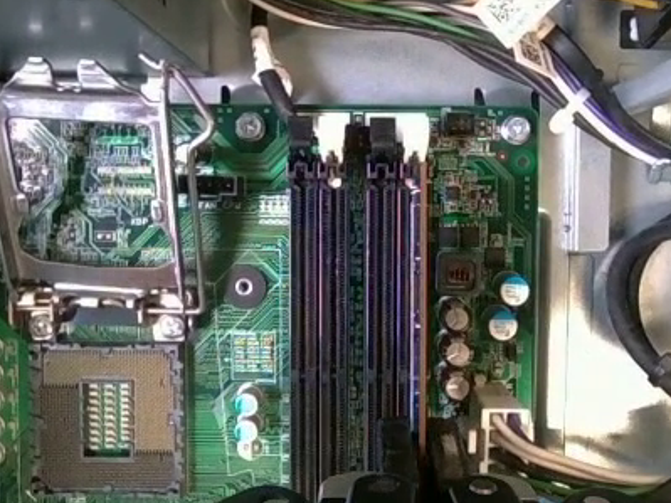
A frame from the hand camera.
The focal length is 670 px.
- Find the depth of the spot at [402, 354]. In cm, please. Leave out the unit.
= 17.2
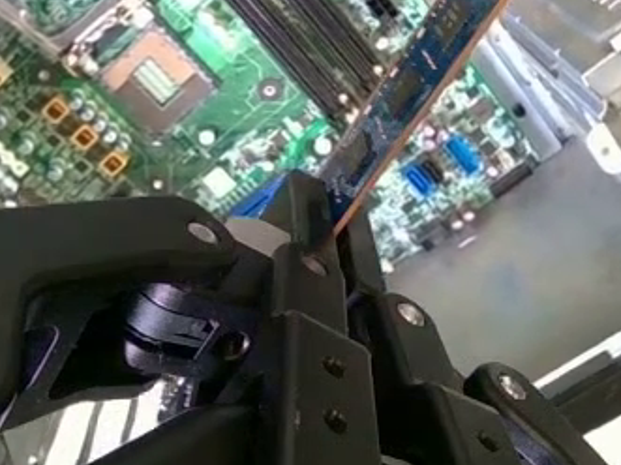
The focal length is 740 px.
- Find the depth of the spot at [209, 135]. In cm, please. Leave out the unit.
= 36.2
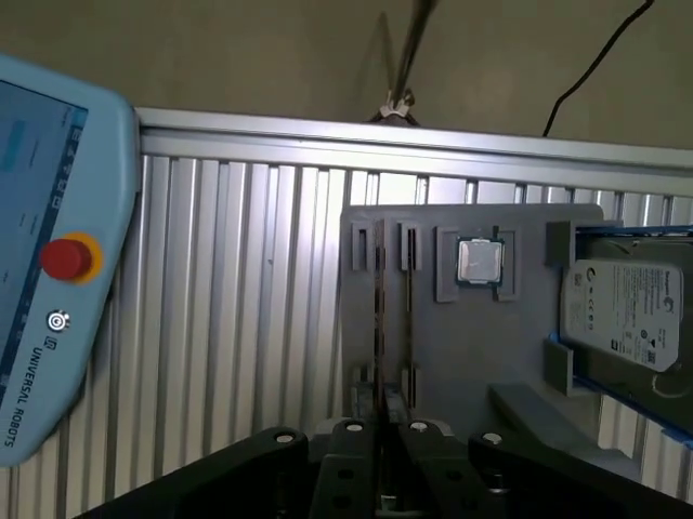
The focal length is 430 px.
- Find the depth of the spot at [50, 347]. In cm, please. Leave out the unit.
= 31.2
